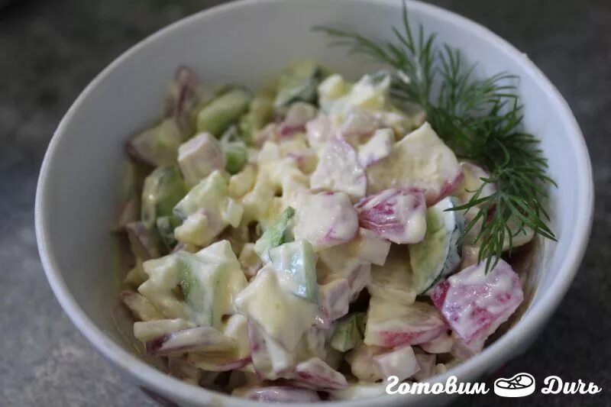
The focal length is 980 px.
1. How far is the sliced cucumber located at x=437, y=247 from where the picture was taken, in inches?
The depth of the sliced cucumber located at x=437, y=247 is 9.6 inches.
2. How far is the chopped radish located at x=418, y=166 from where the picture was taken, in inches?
The depth of the chopped radish located at x=418, y=166 is 10.4 inches.
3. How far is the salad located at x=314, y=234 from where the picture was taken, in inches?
The depth of the salad located at x=314, y=234 is 9.5 inches.
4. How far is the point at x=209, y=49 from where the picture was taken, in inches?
The depth of the point at x=209, y=49 is 11.8 inches.
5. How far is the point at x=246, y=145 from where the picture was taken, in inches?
The depth of the point at x=246, y=145 is 11.6 inches.
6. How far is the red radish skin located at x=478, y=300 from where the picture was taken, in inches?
The depth of the red radish skin located at x=478, y=300 is 9.3 inches.
